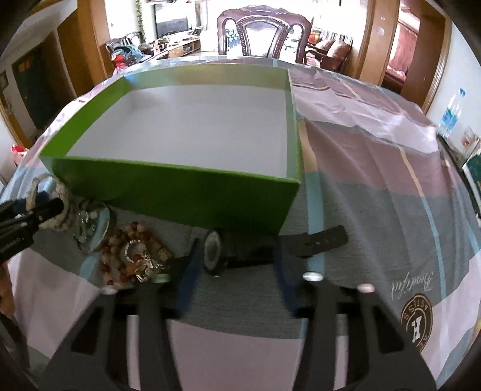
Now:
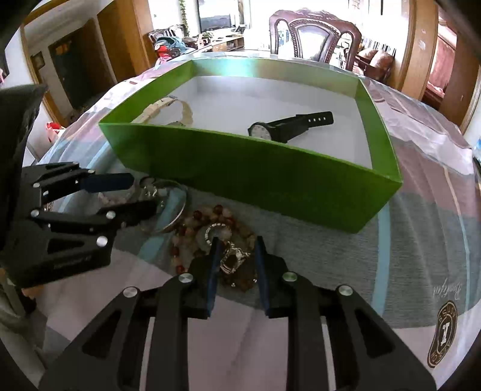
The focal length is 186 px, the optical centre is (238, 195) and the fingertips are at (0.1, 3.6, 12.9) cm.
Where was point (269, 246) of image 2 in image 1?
[179, 257]
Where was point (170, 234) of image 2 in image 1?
[100, 253]
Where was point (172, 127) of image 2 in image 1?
[96, 158]
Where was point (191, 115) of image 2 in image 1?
[123, 134]
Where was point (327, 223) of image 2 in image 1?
[241, 229]
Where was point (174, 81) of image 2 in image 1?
[108, 100]
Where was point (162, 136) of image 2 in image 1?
[90, 165]
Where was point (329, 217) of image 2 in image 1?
[242, 223]
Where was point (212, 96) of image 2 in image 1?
[146, 109]
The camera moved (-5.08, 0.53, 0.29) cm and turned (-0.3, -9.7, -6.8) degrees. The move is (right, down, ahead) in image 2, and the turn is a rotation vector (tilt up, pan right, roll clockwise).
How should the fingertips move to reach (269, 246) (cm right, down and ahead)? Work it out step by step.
Same point in image 1: (179, 257)
Lens distortion: too large to triangulate
Estimated depth ≈ 13.9 cm
Right of the camera = (x − centre x) × depth ÷ focal length = (269 − 238) × 13.9 ÷ 186 = 2.3 cm
Down from the camera = (y − centre y) × depth ÷ focal length = (246 − 195) × 13.9 ÷ 186 = 3.8 cm
Offset = (right, down, depth) − fingertips = (2.3, 3.8, 13.9) − (0.1, 3.6, 12.9) = (2.2, 0.2, 1.0) cm
If I closed now, would that point be between the fingertips? maybe
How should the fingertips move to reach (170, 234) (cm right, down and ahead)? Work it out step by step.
Same point in image 1: (100, 253)
Lens distortion: too large to triangulate
Estimated depth ≈ 15.1 cm
Right of the camera ≈ -5.8 cm
Down from the camera ≈ 3.3 cm
Offset = (right, down, depth) − fingertips = (-5.8, 3.3, 15.1) − (0.1, 3.6, 12.9) = (-5.9, -0.3, 2.2) cm
If I closed now, would that point be between the fingertips? no
